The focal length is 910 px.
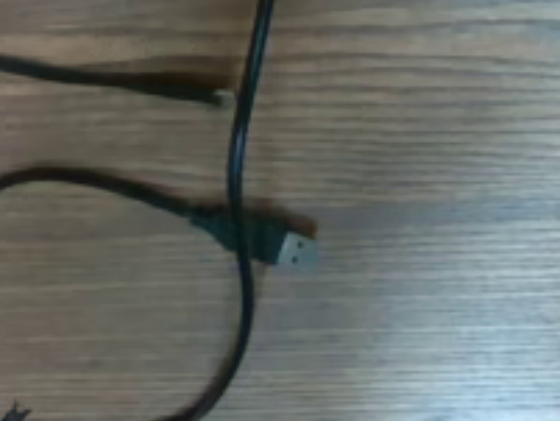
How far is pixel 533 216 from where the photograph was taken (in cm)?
33.7

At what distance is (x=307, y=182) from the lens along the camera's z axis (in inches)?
13.66

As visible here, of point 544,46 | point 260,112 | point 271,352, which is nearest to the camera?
point 544,46

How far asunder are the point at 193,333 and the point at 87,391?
0.051 meters

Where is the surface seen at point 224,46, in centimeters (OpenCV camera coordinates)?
(-1.9, -6.0, 33.6)

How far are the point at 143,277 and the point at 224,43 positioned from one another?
0.098 meters

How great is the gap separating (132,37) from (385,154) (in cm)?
10.1

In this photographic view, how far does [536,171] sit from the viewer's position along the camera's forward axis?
331 millimetres

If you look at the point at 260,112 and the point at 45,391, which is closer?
the point at 260,112

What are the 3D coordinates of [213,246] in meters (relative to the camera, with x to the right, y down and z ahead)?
(-0.024, 0.013, 0.362)

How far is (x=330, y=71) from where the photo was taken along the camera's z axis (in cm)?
33.2

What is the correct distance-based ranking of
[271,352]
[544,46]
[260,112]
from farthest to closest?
[271,352]
[260,112]
[544,46]

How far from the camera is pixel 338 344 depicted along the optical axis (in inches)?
14.44

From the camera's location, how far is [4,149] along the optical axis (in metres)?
0.363

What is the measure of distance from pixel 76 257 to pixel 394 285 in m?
0.123

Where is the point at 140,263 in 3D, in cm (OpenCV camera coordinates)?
(-5.2, 2.0, 36.9)

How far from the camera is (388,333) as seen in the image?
362 millimetres

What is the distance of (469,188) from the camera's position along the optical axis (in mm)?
337

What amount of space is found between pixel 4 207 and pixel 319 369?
13.6 centimetres

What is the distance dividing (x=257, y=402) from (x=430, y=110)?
14.0cm

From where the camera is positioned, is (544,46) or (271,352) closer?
(544,46)

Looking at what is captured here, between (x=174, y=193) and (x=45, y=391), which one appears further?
(x=45, y=391)

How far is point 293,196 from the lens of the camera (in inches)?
13.78
